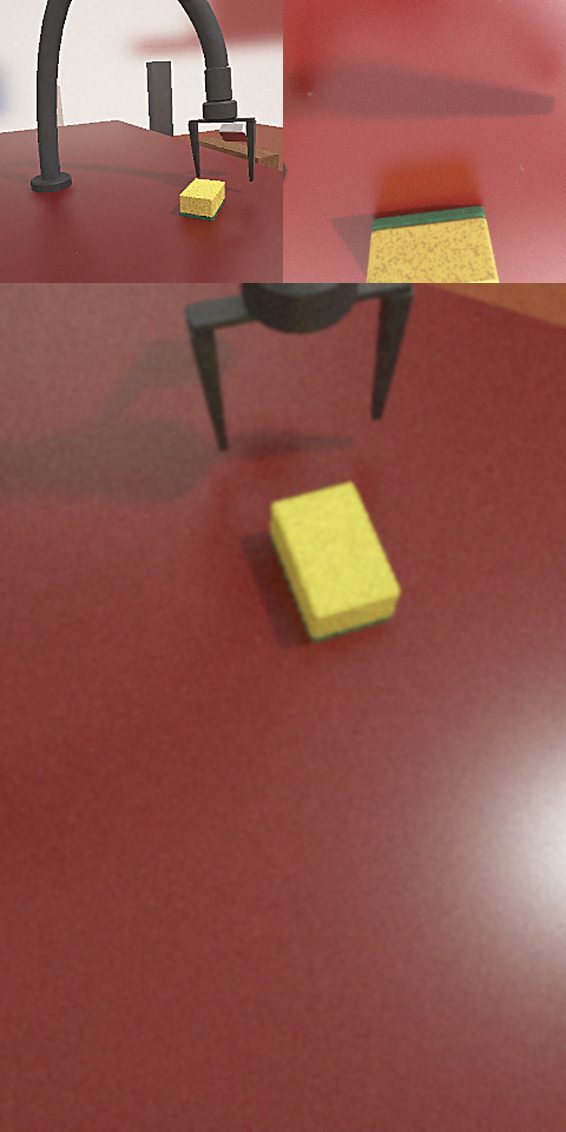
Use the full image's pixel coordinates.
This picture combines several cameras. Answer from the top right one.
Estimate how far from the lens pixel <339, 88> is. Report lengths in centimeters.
10.8

